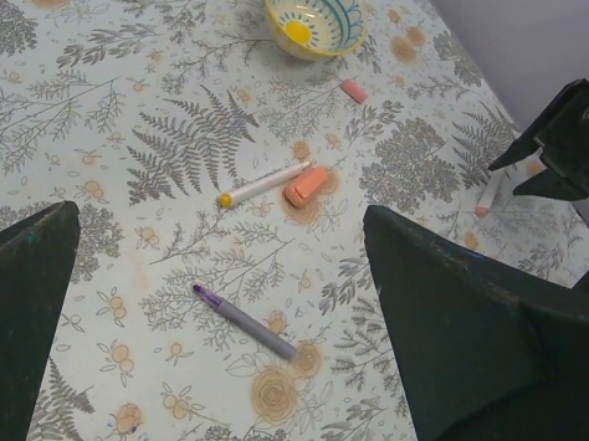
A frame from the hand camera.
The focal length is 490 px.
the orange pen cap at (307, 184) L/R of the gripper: Right
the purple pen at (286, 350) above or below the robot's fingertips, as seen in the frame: Below
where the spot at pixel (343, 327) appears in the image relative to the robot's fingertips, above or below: Below
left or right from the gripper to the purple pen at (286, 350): Right
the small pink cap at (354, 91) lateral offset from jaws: Right by 5.7 in
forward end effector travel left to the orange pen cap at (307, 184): 7.6 in
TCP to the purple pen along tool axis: 2.0 in
